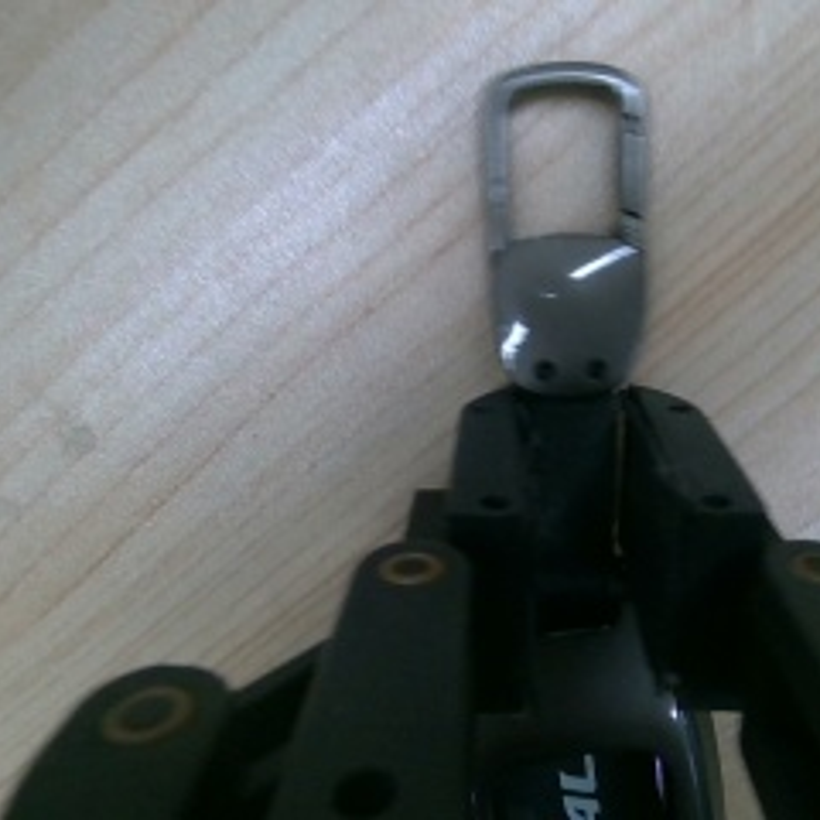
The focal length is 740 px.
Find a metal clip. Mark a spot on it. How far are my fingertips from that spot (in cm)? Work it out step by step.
Where the fingertips would meet: pixel (562, 459), depth ~ 11.4 cm
Metal clip: pixel (565, 275), depth ~ 8.4 cm
Ahead = object depth - fingertip depth = 8.4 - 11.4 = -3.0 cm
Right of the fingertips ~ -0.2 cm
Down from the fingertips ~ -2.3 cm
Straight-line distance = sqrt(ahead**2 + right**2 + down**2) = sqrt((-3.0)**2 + (-0.2)**2 + (-2.3)**2) = 3.8 cm
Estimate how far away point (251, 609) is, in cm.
11.6
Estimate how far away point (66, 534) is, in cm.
11.2
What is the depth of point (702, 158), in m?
0.10
